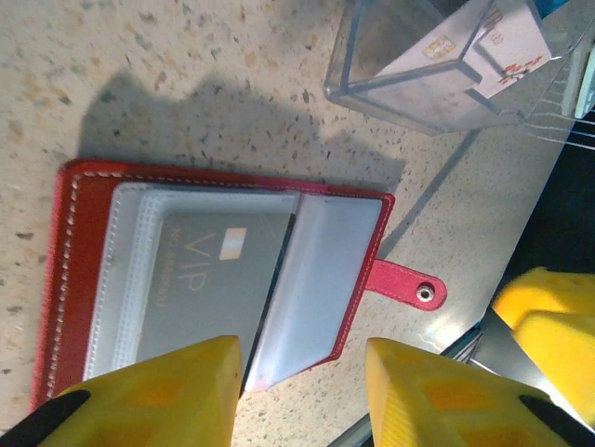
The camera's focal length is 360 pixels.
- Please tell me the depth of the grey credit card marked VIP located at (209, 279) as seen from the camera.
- 11.6 cm
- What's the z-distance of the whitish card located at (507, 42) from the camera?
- 13.8 cm
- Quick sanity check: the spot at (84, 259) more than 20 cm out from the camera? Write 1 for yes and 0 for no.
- 0
